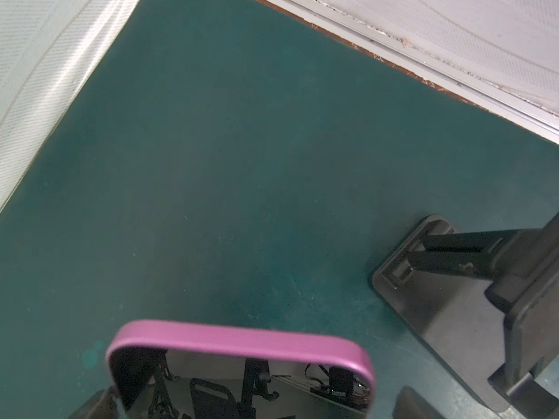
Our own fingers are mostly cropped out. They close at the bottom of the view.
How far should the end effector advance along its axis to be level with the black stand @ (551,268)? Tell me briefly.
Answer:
Around 2.2 cm to go.
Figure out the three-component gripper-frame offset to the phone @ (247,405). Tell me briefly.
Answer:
0.1 cm left, 1.1 cm up and 0.7 cm back.
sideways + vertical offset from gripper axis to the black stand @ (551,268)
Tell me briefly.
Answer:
9.8 cm right and 3.3 cm up, then it's aligned.
